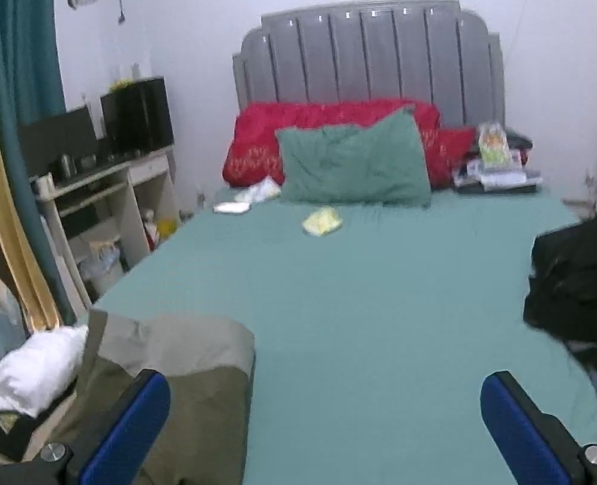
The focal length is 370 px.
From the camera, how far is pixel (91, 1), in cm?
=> 175.6
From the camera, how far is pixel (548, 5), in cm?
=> 124.5
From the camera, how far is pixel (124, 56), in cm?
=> 194.2
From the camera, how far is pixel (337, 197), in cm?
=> 128.7
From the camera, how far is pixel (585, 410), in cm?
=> 37.2
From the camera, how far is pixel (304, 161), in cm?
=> 140.5
